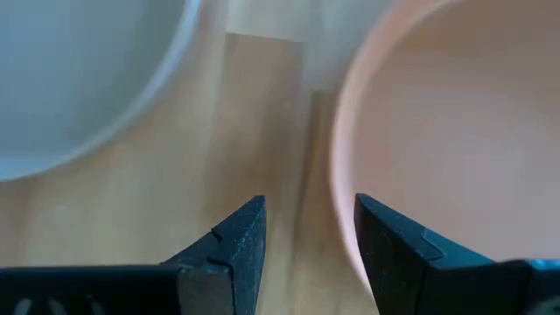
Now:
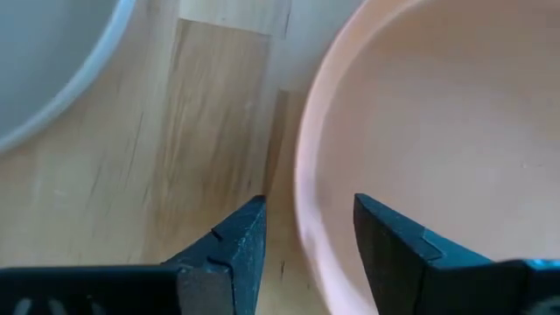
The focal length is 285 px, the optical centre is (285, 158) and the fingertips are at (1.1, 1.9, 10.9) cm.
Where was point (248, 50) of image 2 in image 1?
[285, 57]
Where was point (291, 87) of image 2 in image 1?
[323, 89]
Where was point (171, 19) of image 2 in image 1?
[220, 34]
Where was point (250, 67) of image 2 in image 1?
[287, 72]
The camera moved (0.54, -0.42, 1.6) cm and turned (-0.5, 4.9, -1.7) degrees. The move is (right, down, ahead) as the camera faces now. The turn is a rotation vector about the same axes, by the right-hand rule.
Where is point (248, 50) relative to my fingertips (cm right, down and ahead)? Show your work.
Match in image 1: (285, 57)
Lens distortion: small
Corrected for the turn = (285, 57) rotated by (0.5, -4.9, 1.7) degrees = (264, 54)
Parallax in x = 264 - 248 = 16 px
Pixels from centre = 264 - 285 = -21 px
Depth = (focal length * move right - pixels from centre * move ahead) / parallax = (285 * 0.54 - (-21) * 1.6) / 16 = (153.9 - (-33.6)) / 16 = 187.5 / 16 = 11.7 cm
Right of the camera = (x - centre x) * depth / focal length = (248 - 285) * 11.7 / 285 = -1.5 cm
Down from the camera = (y - centre y) * depth / focal length = (50 - 158) * 11.7 / 285 = -4.4 cm
Offset = (right, down, depth) - fingertips = (-1.5, -4.4, 11.7) - (1.1, 1.9, 10.9) = (-2.6, -6.3, 0.8) cm
Would closing now pinch that exact spot? no
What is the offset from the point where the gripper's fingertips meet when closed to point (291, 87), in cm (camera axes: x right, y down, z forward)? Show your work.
Match in image 1: (323, 89)
Lens distortion: small
Corrected for the turn = (323, 89) rotated by (0.5, -4.9, 1.7) degrees = (301, 88)
Parallax in x = 301 - 291 = 10 px
Pixels from centre = 301 - 285 = 16 px
Depth = (focal length * move right - pixels from centre * move ahead) / parallax = (285 * 0.54 - 16 * 1.6) / 10 = (153.9 - 25.6) / 10 = 128.3 / 10 = 12.8 cm
Right of the camera = (x - centre x) * depth / focal length = (291 - 285) * 12.8 / 285 = 0.3 cm
Down from the camera = (y - centre y) * depth / focal length = (87 - 158) * 12.8 / 285 = -3.2 cm
Offset = (right, down, depth) - fingertips = (0.3, -3.2, 12.8) - (1.1, 1.9, 10.9) = (-0.8, -5.1, 1.9) cm
Would closing now pinch that exact spot? no
